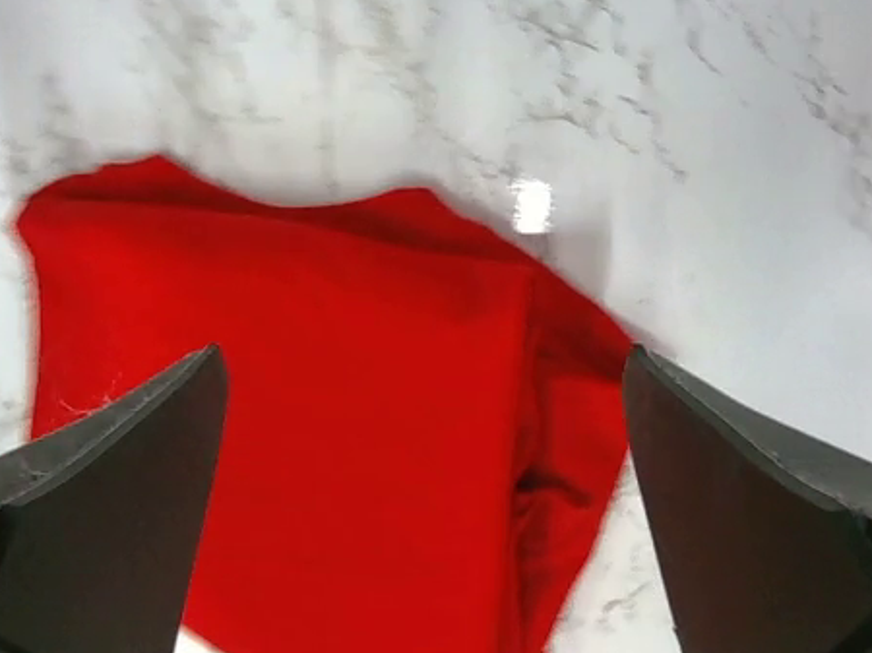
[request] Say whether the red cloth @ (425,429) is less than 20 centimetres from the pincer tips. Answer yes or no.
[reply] yes
